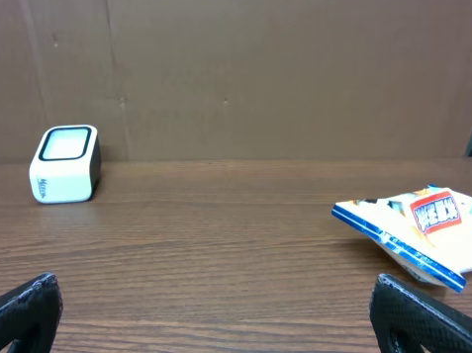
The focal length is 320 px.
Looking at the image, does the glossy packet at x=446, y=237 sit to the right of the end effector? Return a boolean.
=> true
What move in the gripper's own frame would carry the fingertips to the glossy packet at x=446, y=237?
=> 26.5cm to the right / 14.7cm down / 23.2cm forward
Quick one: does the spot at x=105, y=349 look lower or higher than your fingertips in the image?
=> lower
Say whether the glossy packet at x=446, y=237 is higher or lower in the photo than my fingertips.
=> higher
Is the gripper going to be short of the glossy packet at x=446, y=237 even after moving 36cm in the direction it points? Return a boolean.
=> false
